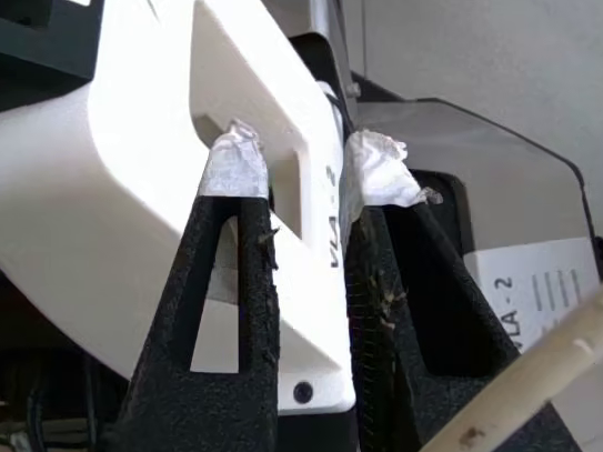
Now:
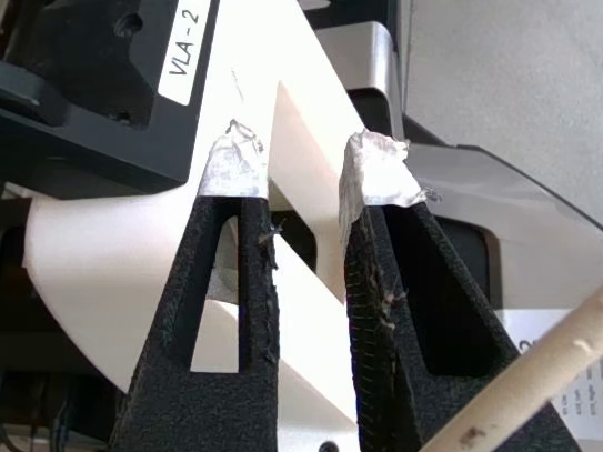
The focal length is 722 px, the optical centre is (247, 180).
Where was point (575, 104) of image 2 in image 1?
[532, 54]
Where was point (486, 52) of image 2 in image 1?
[440, 14]
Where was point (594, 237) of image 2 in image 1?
[560, 171]
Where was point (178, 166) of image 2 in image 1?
[82, 63]
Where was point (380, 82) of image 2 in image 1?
[321, 27]
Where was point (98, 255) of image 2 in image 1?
[15, 168]
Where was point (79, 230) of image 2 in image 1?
out of view
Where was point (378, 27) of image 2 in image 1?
out of view
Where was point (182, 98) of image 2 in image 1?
out of view
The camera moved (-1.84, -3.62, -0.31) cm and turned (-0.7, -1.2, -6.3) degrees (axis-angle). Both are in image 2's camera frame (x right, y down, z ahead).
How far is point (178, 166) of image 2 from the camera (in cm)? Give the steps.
Same point in image 1: (82, 63)
Lens distortion: small
Corrected for the turn = (82, 63) rotated by (0.7, 1.2, 6.3) degrees = (112, 38)
Parallax in y = 38 - 166 = -128 px
Pixels from centre = 38 - 180 = -142 px
Depth = (focal length · move down - pixels from centre · move ahead) / parallax = (722 · (-3.62) - (-142) · (-0.31)) / (-128) = (-2613.64 - 44.02) / (-128) = -2657.66 / (-128) = 20.8 cm
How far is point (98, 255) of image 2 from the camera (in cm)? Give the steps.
Same point in image 1: (15, 168)
Lens distortion: small
Corrected for the turn = (15, 168) rotated by (0.7, 1.2, 6.3) degrees = (35, 135)
Parallax in y = 135 - 255 = -120 px
Pixels from centre = 135 - 180 = -45 px
Depth = (focal length · move down - pixels from centre · move ahead) / parallax = (722 · (-3.62) - (-45) · (-0.31)) / (-120) = (-2613.64 - 13.95) / (-120) = -2627.59 / (-120) = 21.9 cm
